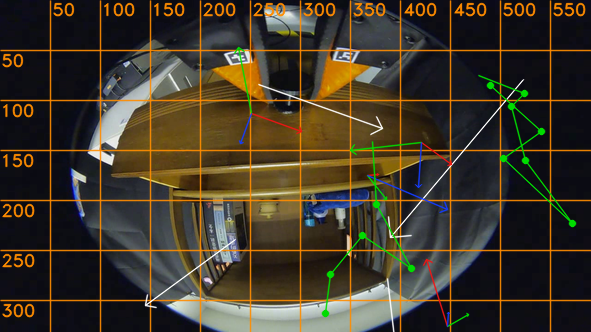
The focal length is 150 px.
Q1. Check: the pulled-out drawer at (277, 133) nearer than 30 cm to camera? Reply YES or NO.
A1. YES

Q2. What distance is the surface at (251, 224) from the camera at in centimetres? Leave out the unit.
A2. 64.4

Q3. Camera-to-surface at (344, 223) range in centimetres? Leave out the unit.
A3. 61.9

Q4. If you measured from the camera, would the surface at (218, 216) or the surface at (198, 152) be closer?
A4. surface at (198, 152)

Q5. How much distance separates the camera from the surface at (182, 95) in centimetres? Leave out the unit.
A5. 13.8

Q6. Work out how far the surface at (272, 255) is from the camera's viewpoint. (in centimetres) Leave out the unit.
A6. 60.0

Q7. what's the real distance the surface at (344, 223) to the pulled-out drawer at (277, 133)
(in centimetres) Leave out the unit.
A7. 66.2

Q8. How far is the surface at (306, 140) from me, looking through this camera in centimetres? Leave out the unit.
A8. 12.9

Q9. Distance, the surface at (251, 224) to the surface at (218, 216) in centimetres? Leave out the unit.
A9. 29.2

